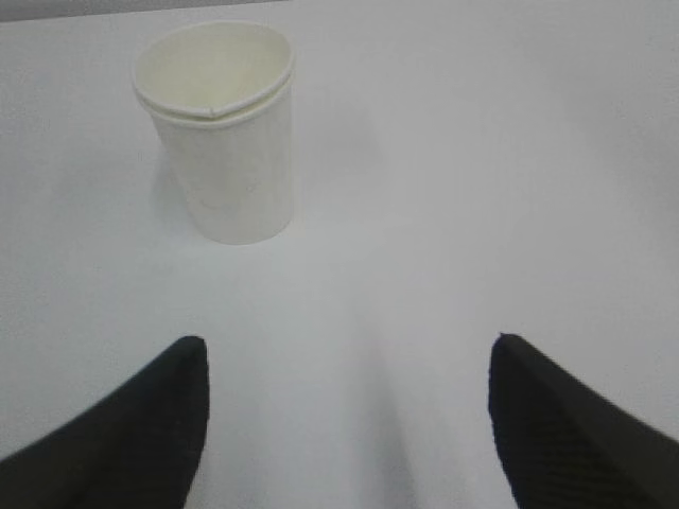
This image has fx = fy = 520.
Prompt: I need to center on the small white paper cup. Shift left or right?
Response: Left.

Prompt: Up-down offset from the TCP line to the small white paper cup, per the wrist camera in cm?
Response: 3.8 cm up.

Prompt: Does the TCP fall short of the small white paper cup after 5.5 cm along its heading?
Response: Yes.

